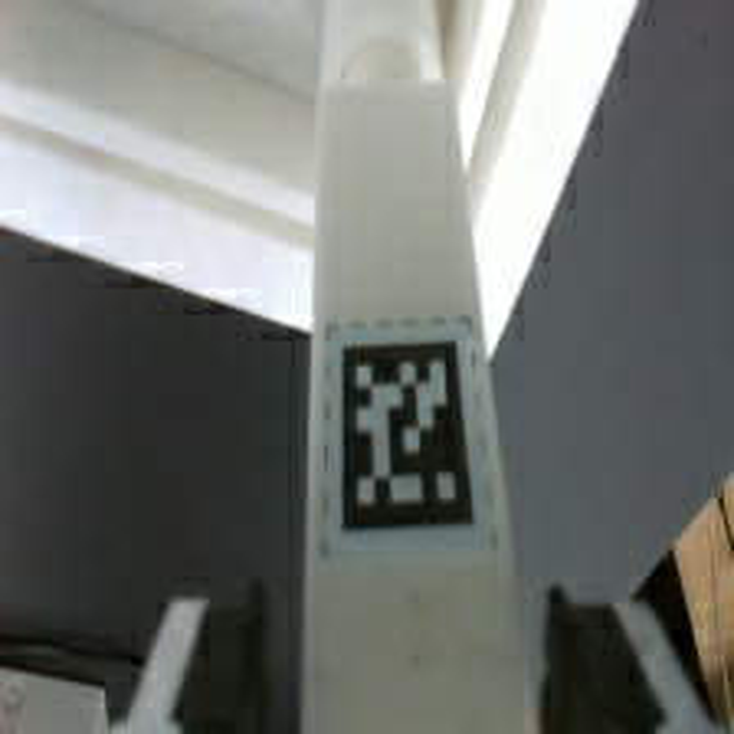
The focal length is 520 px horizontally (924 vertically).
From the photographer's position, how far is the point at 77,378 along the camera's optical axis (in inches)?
8.81

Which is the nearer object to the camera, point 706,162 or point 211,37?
point 211,37

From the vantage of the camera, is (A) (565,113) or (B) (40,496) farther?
(B) (40,496)

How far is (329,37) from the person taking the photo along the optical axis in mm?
138

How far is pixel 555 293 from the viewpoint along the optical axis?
0.668 feet

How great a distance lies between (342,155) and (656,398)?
186 mm

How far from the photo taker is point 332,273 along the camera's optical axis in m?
0.093

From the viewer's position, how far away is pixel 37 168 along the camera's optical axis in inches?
5.63

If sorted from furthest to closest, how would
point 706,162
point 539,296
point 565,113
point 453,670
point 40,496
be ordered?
point 40,496
point 539,296
point 706,162
point 565,113
point 453,670

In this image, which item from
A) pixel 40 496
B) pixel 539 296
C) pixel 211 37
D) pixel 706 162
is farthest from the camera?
pixel 40 496

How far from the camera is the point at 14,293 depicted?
20.2cm

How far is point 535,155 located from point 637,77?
0.051m

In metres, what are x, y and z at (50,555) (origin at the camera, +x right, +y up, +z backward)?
(-0.177, -0.060, -0.287)

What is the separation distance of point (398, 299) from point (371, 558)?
2.8cm

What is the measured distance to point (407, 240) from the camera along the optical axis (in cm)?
9.6

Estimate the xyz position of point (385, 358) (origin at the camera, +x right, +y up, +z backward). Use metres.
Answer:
(0.002, 0.000, -0.086)

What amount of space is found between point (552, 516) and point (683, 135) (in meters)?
0.132

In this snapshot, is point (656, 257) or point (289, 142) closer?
point (289, 142)

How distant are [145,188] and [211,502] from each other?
0.139 meters

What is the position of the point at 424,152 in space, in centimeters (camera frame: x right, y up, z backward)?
(1.1, 2.4, -10.4)

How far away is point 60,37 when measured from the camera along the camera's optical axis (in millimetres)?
140

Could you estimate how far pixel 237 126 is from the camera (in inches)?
5.79
